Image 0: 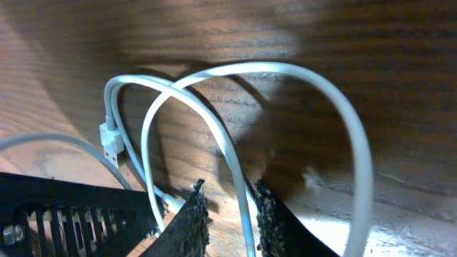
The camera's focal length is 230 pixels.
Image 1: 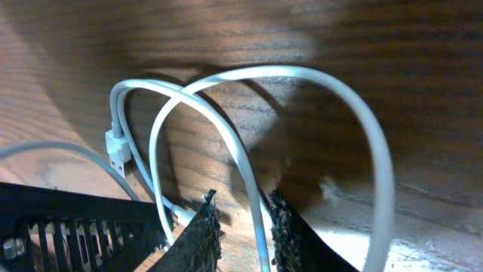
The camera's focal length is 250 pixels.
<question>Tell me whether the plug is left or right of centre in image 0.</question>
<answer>left</answer>
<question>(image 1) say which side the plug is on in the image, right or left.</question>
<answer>left</answer>
